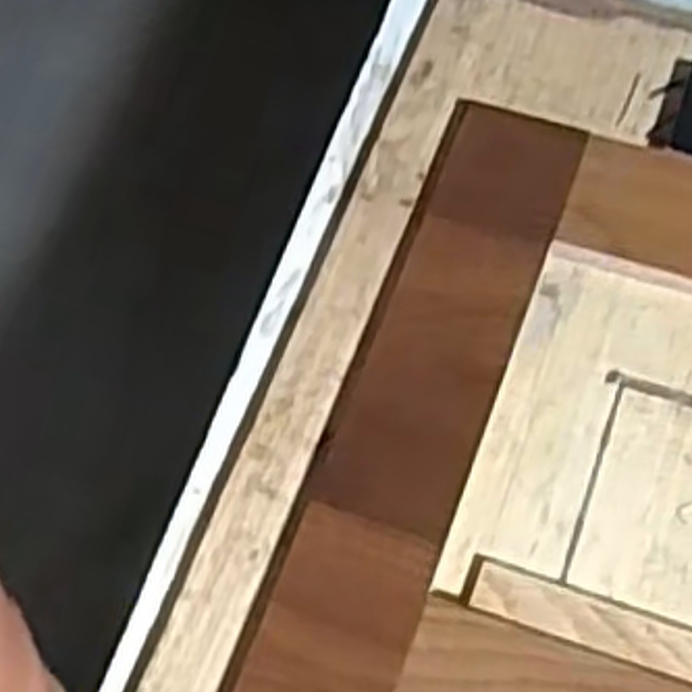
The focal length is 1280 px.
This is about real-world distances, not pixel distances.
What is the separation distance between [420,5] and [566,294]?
19.8cm

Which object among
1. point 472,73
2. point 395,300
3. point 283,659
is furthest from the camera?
point 472,73

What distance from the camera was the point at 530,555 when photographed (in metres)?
0.538

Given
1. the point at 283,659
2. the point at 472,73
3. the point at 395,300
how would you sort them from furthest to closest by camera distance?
1. the point at 472,73
2. the point at 395,300
3. the point at 283,659

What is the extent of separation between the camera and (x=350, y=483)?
54.6 centimetres

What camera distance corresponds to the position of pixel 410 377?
1.840 feet

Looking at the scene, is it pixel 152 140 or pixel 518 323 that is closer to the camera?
pixel 518 323

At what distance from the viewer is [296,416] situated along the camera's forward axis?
58.2cm

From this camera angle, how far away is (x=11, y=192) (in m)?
1.911

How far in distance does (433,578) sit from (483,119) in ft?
0.731

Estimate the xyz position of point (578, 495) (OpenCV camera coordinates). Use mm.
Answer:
(100, 64, 547)

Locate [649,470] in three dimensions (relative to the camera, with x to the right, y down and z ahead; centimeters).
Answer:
(13.1, 5.4, 54.8)

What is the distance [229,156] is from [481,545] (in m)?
1.393

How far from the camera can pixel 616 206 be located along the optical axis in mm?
576

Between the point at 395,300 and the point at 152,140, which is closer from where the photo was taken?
the point at 395,300

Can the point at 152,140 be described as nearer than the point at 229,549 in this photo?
No

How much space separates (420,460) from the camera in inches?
21.44

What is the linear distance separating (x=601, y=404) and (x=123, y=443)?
151.0 centimetres

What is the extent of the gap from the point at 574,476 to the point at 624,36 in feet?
0.768

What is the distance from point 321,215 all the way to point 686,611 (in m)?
0.255

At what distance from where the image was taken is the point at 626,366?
1.855 ft

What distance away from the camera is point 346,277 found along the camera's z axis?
601 millimetres

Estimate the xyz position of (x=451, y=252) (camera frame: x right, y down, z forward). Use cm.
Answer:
(4.9, -4.3, 58.3)
